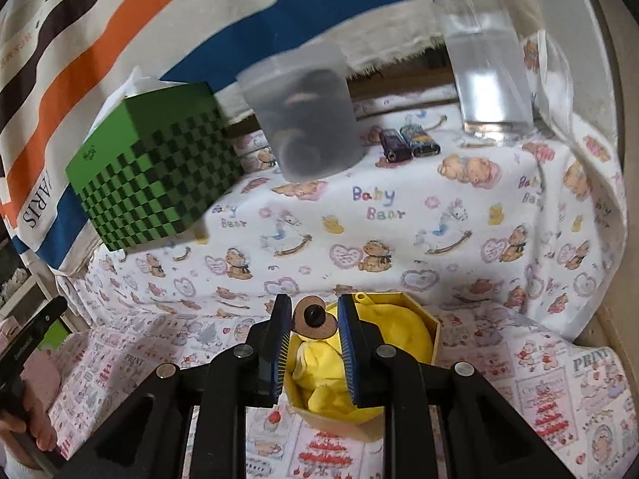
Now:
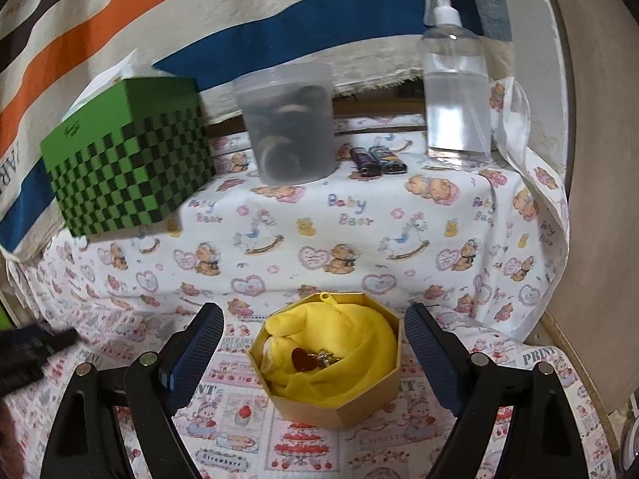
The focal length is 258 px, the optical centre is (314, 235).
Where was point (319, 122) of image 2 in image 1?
[334, 108]
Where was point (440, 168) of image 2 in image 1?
[478, 145]
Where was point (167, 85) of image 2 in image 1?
[175, 95]
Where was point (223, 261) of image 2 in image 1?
[253, 264]
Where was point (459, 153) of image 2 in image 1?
[500, 124]
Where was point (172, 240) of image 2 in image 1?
[201, 247]
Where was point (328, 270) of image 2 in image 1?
[364, 269]
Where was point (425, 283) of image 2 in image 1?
[471, 276]
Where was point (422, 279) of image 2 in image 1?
[467, 273]
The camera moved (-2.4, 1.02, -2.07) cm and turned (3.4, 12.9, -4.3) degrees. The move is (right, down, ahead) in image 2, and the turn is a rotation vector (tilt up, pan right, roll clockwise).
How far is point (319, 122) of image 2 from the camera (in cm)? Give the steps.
Match in image 1: (334, 108)
Lens distortion: too large to triangulate
Depth ~ 21.0 cm
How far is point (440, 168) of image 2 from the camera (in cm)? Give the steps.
Match in image 1: (478, 145)
Lens distortion: too large to triangulate
Depth ~ 21.4 cm
